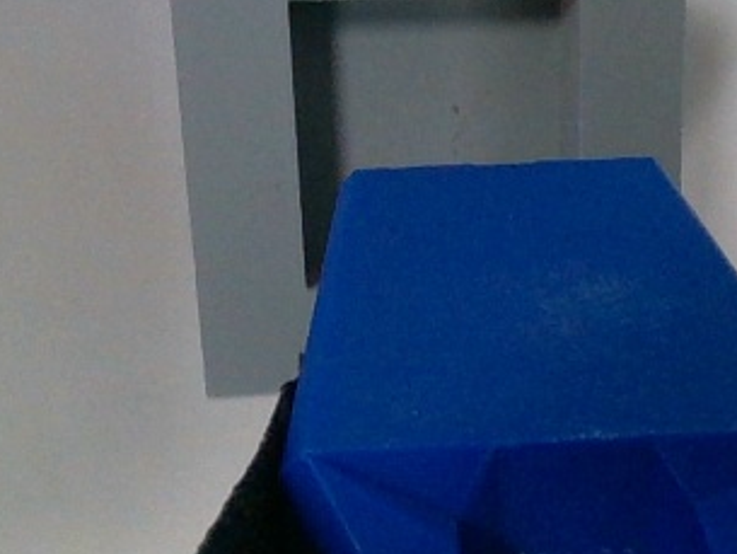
### If you measured straight from the point at (469, 281) to the point at (624, 453) with a ruler, what would you get, in mm? Return JSON.
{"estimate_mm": 29}

### Guess how far the point at (424, 419) is from the lens. Answer in mm. Return JSON.
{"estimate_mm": 75}

### Please give distance of the point at (122, 105) from the point at (677, 30). Answer in mm. Return JSON.
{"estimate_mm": 141}

